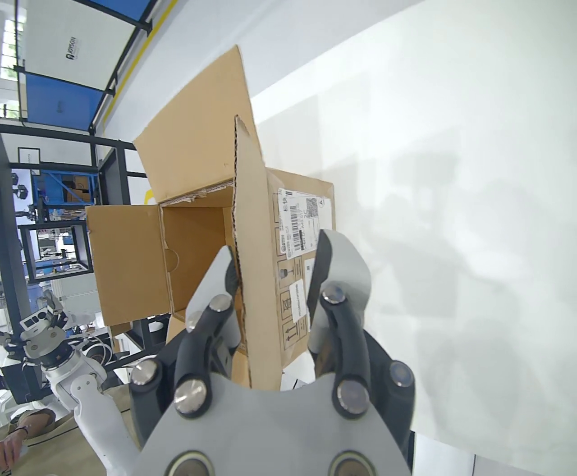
distance from the spot at pixel (x=279, y=166) to the spot at pixel (x=354, y=174) (millimetres) ... 154
the spot at pixel (x=186, y=298) depth (millimetres) ... 444
camera-to-spot at pixel (x=354, y=174) distance (millimetres) ... 327
the spot at pixel (x=186, y=298) → the spot at pixel (x=234, y=260) length (millimetres) ... 386
which farther the spot at pixel (x=234, y=260) or the spot at pixel (x=142, y=328) ... spot at pixel (x=142, y=328)
proximity winner the spot at pixel (x=495, y=227) vs the spot at pixel (x=443, y=407) ... spot at pixel (x=495, y=227)
